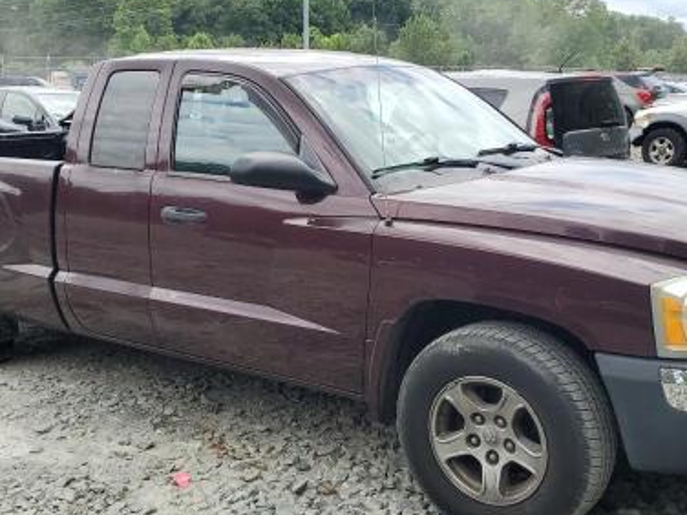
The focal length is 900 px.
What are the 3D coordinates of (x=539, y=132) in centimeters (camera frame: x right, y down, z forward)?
(191, -121, 873)

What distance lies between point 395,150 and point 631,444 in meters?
1.58

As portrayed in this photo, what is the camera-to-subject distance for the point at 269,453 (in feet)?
13.5

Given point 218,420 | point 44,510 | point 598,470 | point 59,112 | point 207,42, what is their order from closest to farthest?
point 598,470 < point 44,510 < point 218,420 < point 59,112 < point 207,42

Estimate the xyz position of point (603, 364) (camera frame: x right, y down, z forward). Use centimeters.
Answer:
(86, 35, 297)

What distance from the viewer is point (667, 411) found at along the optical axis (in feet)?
9.38

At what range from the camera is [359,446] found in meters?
4.18

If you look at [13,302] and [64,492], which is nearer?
[64,492]

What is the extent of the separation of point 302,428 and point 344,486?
2.07ft

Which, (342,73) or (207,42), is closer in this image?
(342,73)

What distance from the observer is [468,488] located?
3.30m

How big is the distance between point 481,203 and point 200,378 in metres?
2.29

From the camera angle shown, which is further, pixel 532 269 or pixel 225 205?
pixel 225 205

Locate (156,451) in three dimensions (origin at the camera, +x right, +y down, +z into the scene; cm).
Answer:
(-87, 90, 417)

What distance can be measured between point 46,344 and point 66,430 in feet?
4.81

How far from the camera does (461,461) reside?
3.37 meters

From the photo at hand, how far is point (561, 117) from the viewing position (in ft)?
28.7

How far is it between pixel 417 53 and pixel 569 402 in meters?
62.2

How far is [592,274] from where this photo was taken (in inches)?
117

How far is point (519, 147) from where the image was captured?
4.39 meters

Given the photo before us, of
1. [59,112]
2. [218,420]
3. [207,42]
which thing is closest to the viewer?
[218,420]

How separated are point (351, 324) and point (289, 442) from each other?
0.93 metres

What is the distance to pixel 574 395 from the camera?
2.98 m
